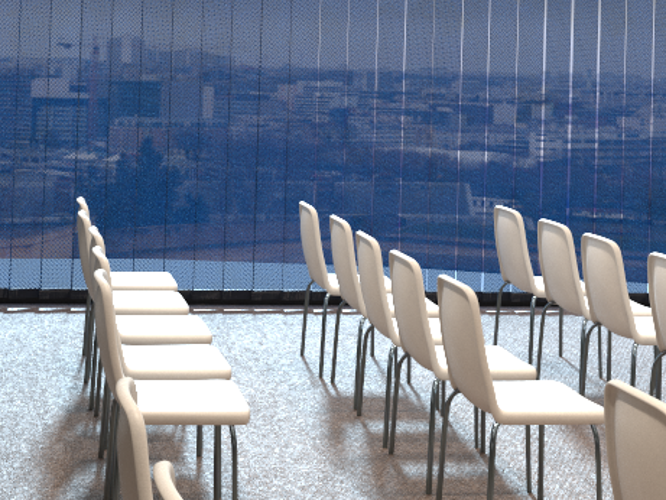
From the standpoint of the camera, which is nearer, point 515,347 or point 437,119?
point 515,347

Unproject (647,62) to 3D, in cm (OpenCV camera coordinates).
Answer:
(227, -135, 926)

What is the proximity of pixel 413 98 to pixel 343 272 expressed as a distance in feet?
8.98

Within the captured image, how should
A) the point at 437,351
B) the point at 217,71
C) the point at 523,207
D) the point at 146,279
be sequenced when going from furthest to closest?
1. the point at 523,207
2. the point at 217,71
3. the point at 146,279
4. the point at 437,351

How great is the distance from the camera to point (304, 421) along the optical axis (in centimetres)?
615

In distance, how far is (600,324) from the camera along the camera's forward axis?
21.3ft

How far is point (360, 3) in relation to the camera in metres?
8.70

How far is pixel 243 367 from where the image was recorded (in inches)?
280

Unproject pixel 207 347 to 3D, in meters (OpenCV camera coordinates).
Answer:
(-0.52, 0.40, 5.37)

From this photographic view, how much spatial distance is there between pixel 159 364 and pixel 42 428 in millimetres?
962

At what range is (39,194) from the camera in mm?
8409

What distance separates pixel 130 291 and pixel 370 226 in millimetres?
2615

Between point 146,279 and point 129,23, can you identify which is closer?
point 146,279

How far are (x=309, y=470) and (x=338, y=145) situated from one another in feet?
12.3

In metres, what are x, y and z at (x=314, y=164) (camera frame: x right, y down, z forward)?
(-0.13, -0.59, 8.82)

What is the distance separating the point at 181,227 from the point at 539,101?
2.70 meters

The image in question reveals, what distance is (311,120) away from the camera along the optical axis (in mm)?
8759

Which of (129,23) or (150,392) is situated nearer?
(150,392)

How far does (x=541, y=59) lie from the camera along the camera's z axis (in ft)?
29.8

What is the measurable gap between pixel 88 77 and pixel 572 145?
11.3ft

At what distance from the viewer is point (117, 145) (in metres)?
8.44

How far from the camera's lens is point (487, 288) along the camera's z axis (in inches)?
362

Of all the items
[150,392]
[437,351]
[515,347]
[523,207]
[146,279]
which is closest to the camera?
[150,392]
